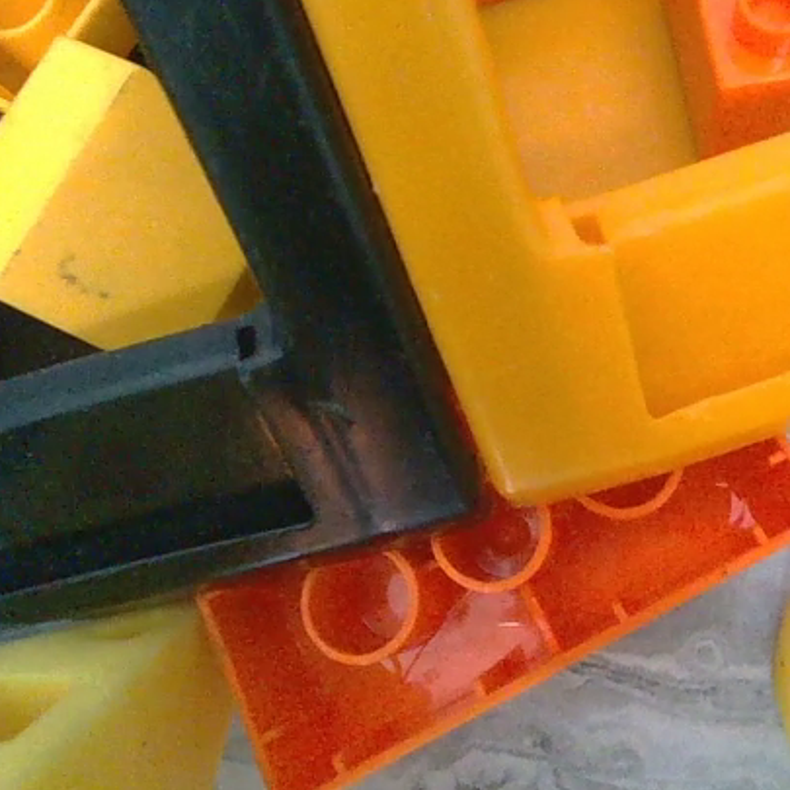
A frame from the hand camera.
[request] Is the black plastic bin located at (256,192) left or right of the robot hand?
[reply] That's left.
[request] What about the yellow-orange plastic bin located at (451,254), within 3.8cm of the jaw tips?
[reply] No.
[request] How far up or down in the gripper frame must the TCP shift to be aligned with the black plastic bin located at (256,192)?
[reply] Target offset 5.8cm up.
